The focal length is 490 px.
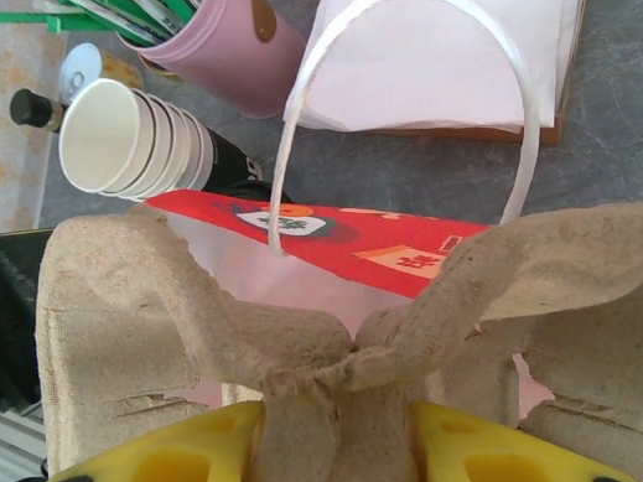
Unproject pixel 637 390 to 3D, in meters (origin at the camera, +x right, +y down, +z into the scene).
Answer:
(0.063, 0.030, 0.093)

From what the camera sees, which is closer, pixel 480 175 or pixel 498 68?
pixel 498 68

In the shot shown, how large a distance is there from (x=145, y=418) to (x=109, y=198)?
1.826ft

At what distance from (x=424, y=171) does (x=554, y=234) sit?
37.2 centimetres

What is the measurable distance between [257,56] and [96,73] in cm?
24.3

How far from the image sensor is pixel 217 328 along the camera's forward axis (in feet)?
0.252

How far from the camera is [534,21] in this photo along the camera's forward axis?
37.6 cm

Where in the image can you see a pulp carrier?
(125,309)

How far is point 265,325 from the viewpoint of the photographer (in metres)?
0.086

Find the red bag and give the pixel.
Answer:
(348, 241)

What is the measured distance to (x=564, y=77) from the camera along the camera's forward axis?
348 mm

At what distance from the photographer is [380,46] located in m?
0.418

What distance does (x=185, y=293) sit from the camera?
8.0 centimetres

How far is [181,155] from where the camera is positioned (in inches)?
15.46

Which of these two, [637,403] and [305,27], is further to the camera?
[305,27]

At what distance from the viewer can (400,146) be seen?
1.468 feet

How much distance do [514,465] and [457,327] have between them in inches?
0.87

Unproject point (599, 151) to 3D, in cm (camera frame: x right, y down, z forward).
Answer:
(21.8, -7.0, 36.9)

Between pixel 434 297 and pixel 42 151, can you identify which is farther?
pixel 42 151
